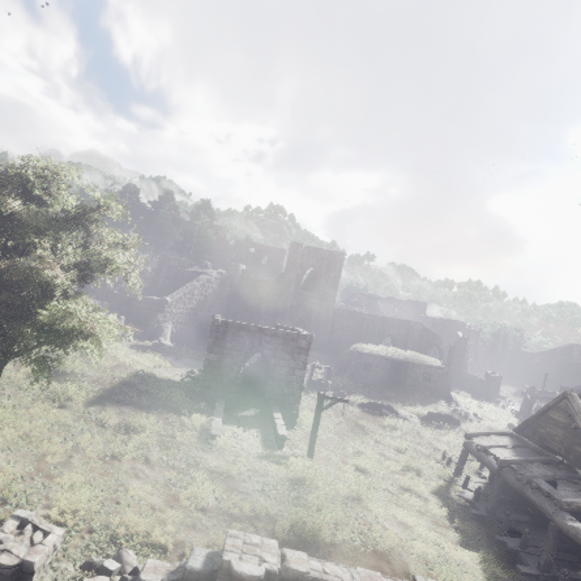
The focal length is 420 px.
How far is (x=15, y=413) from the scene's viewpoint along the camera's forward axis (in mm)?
16170

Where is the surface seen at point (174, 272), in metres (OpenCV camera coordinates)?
(-13.85, -1.94, 48.78)

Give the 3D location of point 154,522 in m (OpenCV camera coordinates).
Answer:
(-4.21, 7.22, 12.15)

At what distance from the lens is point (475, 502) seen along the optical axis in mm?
20845

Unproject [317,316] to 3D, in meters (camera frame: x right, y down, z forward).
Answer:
(2.84, 3.07, 45.71)

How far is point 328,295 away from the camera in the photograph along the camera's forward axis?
150 feet

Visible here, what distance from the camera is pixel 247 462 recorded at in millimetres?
16734

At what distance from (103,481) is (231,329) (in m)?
11.9

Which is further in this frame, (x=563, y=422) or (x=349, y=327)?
(x=349, y=327)

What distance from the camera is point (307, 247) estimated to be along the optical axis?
1806 inches

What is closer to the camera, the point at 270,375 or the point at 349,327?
the point at 270,375

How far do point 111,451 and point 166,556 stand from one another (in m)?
5.62

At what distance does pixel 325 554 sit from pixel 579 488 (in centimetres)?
1095

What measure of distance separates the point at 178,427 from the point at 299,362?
29.0ft

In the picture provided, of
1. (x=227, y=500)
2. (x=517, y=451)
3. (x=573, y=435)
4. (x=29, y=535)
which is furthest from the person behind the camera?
(x=517, y=451)

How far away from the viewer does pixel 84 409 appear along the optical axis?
17.9 meters

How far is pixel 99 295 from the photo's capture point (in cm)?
4076

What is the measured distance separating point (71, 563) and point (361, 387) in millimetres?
29464

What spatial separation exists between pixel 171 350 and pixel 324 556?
81.9 feet

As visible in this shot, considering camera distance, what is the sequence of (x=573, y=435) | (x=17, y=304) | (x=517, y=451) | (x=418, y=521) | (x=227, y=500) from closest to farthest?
(x=17, y=304), (x=227, y=500), (x=418, y=521), (x=573, y=435), (x=517, y=451)

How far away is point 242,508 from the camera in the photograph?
14.0 meters

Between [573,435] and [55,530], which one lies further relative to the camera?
[573,435]

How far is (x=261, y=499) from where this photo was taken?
14677 millimetres
